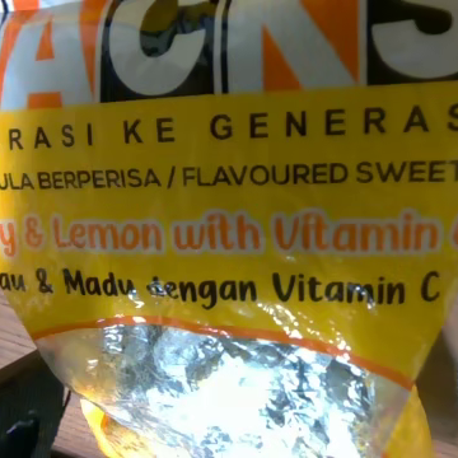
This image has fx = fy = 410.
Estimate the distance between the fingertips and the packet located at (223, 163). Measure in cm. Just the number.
5.8
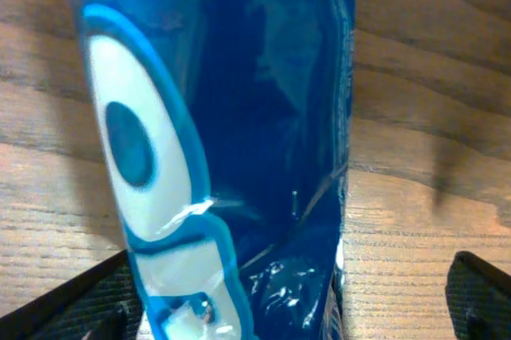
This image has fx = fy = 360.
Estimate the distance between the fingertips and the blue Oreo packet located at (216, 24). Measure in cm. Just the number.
7.1
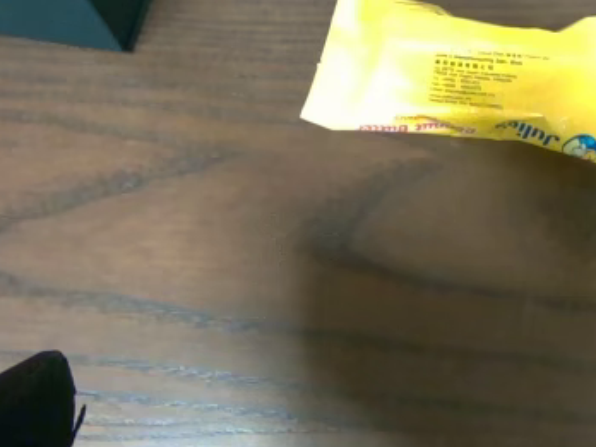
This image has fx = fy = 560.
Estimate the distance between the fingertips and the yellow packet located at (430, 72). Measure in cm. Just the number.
13.7
